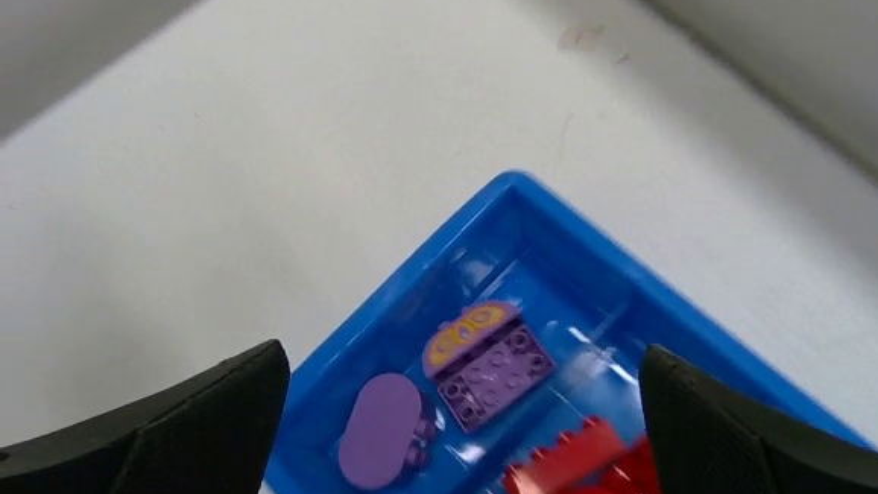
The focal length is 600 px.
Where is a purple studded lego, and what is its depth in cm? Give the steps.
Pixel: (483, 359)
Endpoints: (439, 391), (528, 330)
Apparent span = sqrt((528 - 439)**2 + (391 - 330)**2) = 108 px
True span ~ 6.1 cm
Depth = focal length * true span / apparent span = 600 * 6.1 / 108 = 33.9 cm
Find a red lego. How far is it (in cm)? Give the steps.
Pixel: (579, 453)
Endpoints: (553, 449), (574, 484)
Apparent span = sqrt((574 - 553)**2 + (484 - 449)**2) = 41 px
True span ~ 2.0 cm
Depth = focal length * true span / apparent span = 600 * 2.0 / 41 = 29.3 cm
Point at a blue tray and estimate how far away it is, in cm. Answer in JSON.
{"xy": [514, 245], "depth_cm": 35.4}
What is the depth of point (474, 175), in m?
0.415
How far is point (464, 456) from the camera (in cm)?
34.5
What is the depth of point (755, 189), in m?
0.378
